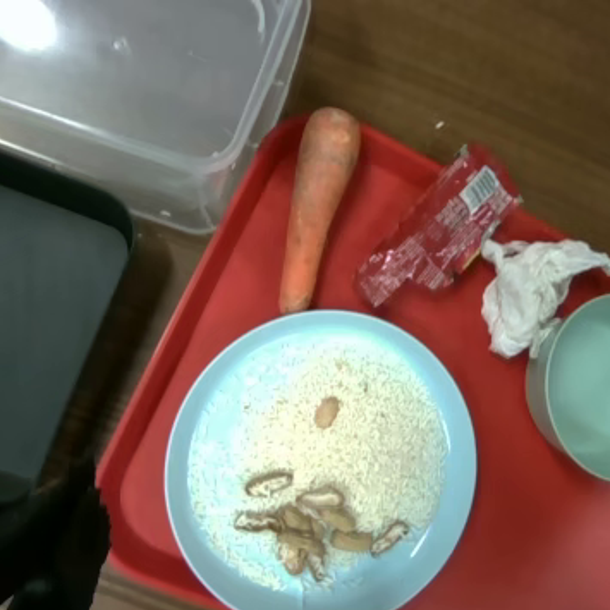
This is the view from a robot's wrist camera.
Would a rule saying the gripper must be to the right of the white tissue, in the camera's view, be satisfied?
no
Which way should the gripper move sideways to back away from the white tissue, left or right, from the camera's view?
left
